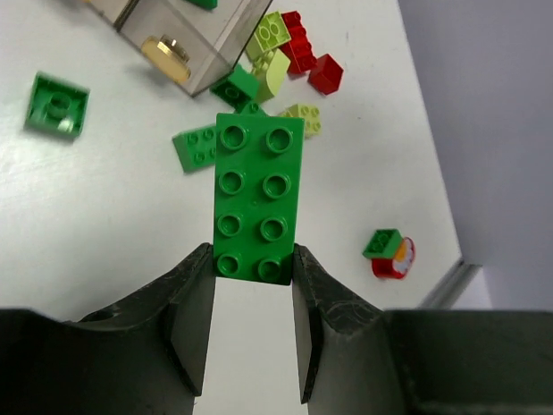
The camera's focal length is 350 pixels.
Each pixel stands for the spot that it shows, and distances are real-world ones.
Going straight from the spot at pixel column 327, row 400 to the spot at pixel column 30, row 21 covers 30 cm.
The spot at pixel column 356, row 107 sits 47 cm from the camera.
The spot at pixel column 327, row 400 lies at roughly 7 cm from the camera.
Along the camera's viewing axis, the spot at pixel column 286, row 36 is 37 cm out.
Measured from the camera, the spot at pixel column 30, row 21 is 24 cm away.
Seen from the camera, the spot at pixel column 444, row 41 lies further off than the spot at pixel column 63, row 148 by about 35 cm.
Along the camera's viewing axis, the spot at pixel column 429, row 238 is 58 cm out.
